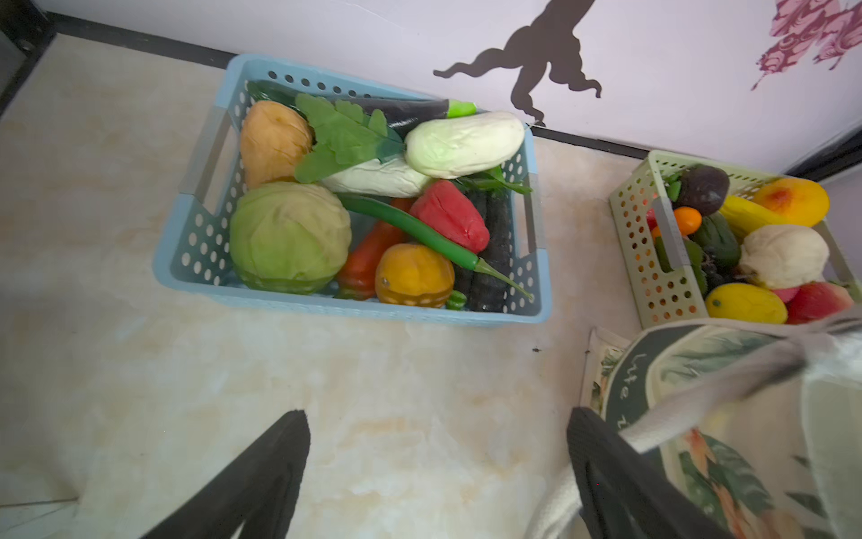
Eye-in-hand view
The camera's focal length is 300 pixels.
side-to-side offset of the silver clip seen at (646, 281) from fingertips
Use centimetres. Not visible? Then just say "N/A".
N/A

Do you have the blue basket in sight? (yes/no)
yes

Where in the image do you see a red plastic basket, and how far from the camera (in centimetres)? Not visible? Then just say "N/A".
N/A

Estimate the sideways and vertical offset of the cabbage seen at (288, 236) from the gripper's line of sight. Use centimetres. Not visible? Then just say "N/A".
left: 11 cm / up: 0 cm

